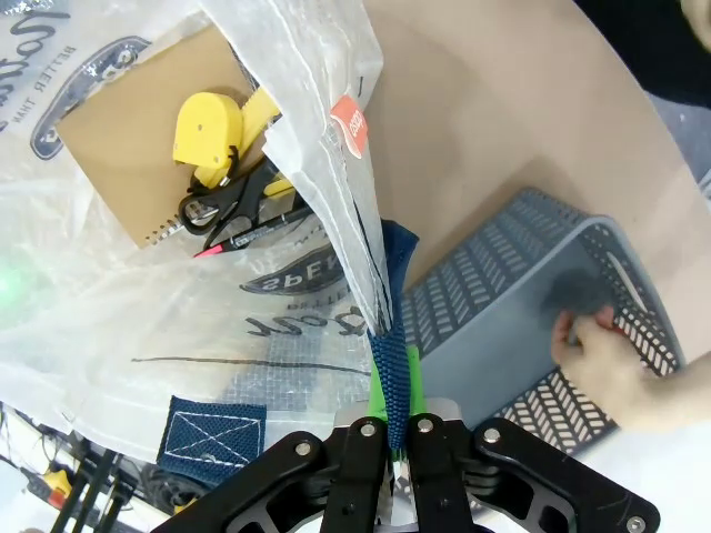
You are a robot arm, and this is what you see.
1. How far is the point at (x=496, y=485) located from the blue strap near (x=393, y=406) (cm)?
My estimate is 3.6 cm.
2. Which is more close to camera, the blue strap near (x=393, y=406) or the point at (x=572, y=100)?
The blue strap near (x=393, y=406) is nearer.
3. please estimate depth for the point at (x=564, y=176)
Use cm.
That's 33.6 cm.
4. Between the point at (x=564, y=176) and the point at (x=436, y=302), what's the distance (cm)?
Around 17.5 cm.
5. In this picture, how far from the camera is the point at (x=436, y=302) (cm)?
Roughly 32.7 cm.
